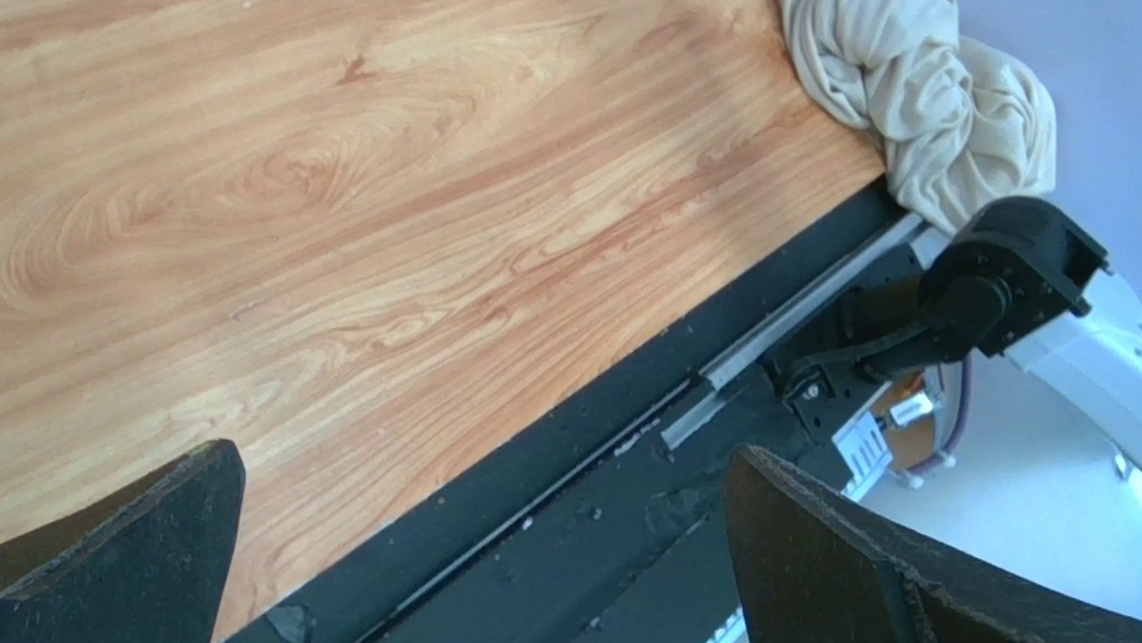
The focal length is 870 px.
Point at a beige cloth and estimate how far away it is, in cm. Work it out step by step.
Location: (914, 83)
Opposite edges: (843, 122), (958, 27)
Size in the image = √((958 - 843)² + (122 - 27)²) = 149 px
Actual size ≈ 10.4 cm
Depth = focal length · actual size / size in the image = 870 · 10.4 / 149 = 60.7 cm
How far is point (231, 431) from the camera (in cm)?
37.1
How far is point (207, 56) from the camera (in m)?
0.403
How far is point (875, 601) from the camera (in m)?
0.092
